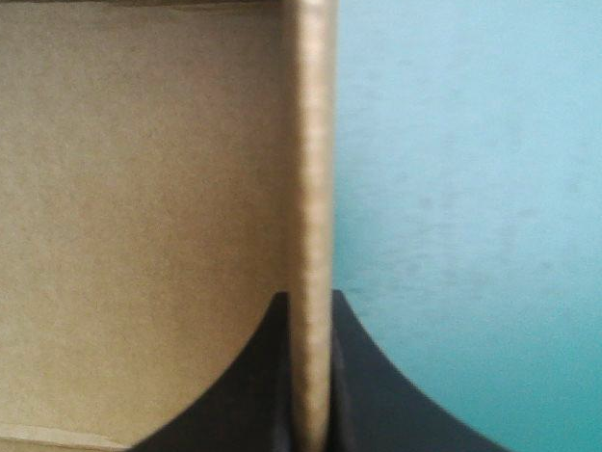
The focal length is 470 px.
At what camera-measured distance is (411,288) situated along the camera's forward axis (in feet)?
0.775

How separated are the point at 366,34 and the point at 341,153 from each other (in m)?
0.057

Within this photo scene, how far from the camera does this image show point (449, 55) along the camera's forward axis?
222mm

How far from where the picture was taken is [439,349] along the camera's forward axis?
241 millimetres

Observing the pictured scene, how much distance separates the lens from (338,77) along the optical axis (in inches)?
8.71

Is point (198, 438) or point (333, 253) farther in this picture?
point (333, 253)

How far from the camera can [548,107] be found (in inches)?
8.93

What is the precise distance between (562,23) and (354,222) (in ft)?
0.443

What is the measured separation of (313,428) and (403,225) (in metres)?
0.160

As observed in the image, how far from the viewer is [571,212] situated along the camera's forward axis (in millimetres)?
234

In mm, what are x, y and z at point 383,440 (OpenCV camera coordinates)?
(11, 27, 63)

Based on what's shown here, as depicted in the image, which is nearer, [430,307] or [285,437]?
[285,437]

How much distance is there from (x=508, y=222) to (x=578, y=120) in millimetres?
58

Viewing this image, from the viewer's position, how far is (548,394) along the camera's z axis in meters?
0.246

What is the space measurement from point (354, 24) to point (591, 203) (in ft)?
0.472

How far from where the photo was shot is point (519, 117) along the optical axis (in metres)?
0.227

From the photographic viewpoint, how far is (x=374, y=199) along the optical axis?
230 mm

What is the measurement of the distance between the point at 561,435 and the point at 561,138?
5.89 inches

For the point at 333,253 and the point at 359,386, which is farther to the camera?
the point at 333,253

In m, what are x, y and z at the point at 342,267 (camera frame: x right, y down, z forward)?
(0.020, 0.020, 0.234)

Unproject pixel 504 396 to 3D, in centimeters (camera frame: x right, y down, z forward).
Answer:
(10.2, 8.5, 24.5)
